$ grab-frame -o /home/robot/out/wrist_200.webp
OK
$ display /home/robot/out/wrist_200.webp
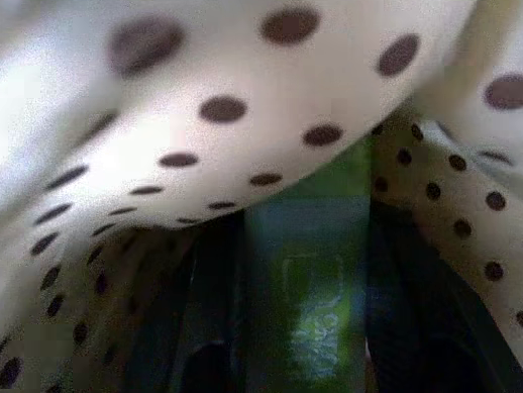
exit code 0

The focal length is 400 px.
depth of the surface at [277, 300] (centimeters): 7.9
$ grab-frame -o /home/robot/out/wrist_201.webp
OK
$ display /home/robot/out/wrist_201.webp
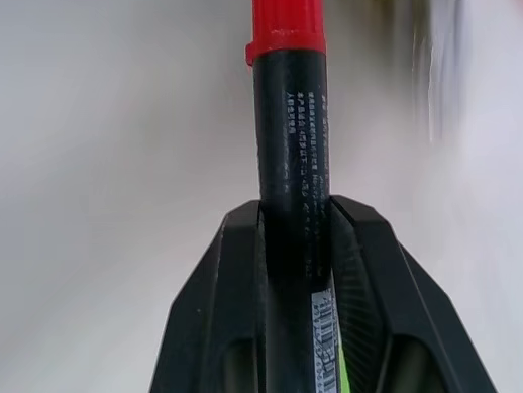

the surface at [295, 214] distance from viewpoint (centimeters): 8.8
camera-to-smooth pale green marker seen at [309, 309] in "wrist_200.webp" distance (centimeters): 7.9
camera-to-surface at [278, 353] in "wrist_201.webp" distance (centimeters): 9.1
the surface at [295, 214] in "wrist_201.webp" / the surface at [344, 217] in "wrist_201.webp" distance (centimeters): 1.1
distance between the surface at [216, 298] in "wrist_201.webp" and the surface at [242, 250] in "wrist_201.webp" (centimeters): 1.3
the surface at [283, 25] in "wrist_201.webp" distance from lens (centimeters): 8.6
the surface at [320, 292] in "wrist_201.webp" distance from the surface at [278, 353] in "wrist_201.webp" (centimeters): 1.7
